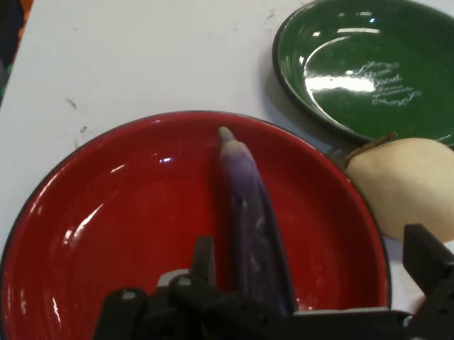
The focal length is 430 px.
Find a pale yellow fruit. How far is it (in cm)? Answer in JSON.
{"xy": [407, 186], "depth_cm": 29.0}
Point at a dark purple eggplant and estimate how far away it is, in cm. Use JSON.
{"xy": [252, 227], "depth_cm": 28.9}
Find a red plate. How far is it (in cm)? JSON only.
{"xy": [120, 212], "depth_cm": 32.6}
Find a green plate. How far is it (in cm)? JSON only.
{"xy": [368, 66], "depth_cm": 44.5}
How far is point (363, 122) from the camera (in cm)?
40.0
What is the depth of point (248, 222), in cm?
29.2
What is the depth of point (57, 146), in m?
0.364
